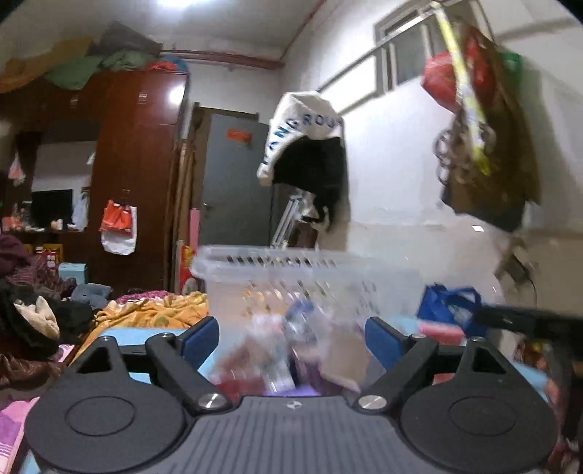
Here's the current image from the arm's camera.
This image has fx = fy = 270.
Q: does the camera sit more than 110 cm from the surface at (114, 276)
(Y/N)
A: Y
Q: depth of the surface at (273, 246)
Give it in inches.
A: That's 87.1 in.
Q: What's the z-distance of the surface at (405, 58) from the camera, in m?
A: About 1.059 m from the camera.
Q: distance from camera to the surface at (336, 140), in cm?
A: That's 148.6 cm.
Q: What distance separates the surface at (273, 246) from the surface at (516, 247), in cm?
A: approx 182.1 cm
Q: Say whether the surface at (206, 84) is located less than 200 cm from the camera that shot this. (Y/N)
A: N
